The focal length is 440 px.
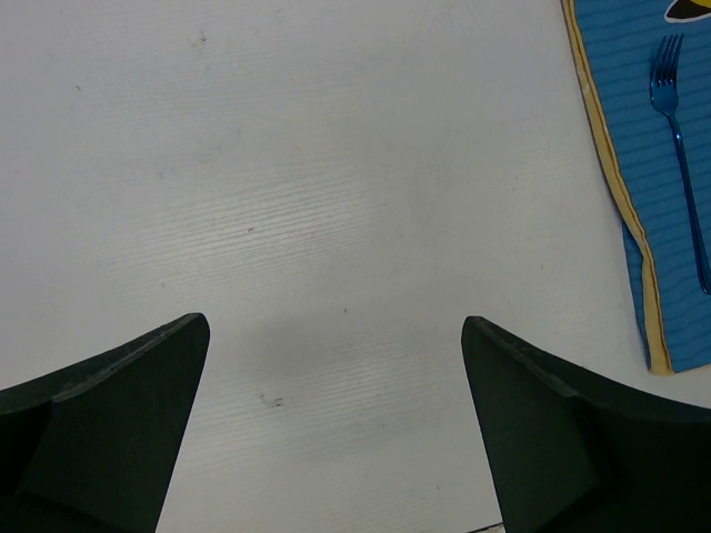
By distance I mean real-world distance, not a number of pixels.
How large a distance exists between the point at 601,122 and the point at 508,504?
34.0cm

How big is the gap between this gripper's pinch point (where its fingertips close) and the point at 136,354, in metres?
0.065

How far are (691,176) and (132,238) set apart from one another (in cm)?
44.6

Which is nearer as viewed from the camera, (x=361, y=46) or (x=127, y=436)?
(x=127, y=436)

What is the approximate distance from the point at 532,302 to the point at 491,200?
8.8 cm

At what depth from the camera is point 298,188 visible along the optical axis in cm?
32.3

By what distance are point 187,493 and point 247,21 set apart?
1.149 feet

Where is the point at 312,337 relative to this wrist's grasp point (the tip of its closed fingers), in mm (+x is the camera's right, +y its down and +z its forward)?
(-23, 30, 175)

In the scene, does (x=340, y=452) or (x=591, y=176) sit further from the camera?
(x=591, y=176)

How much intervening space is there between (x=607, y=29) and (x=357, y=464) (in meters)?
0.399

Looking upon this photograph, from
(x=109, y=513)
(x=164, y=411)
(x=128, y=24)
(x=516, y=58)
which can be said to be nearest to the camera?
(x=109, y=513)

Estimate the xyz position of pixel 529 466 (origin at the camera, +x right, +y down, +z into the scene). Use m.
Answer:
(0.039, 0.042, 0.094)

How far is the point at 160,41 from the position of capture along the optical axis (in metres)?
0.312

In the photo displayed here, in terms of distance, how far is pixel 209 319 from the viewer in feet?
1.036

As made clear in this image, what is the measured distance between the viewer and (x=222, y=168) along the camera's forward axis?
317mm

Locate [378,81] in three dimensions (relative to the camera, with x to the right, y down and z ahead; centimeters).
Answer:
(2.1, -14.7, 33.1)

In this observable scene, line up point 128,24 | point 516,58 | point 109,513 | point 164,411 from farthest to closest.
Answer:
1. point 516,58
2. point 128,24
3. point 164,411
4. point 109,513

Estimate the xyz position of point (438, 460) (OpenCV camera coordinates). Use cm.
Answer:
(6.8, 14.5, 33.5)

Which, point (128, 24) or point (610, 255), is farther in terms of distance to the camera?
point (610, 255)

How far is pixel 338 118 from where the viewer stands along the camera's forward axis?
0.327m

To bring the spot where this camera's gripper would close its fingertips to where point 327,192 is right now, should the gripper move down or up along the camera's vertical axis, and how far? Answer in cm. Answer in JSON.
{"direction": "up", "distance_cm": 7.7}

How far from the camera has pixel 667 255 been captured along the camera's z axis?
0.351 meters

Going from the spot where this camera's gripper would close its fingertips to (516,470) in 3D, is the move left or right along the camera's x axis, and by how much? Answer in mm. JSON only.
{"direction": "right", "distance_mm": 45}

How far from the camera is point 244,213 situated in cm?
31.9

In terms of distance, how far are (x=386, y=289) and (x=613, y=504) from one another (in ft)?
0.870

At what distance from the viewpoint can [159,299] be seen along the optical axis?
1.023ft

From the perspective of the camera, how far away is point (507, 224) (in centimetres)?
34.2
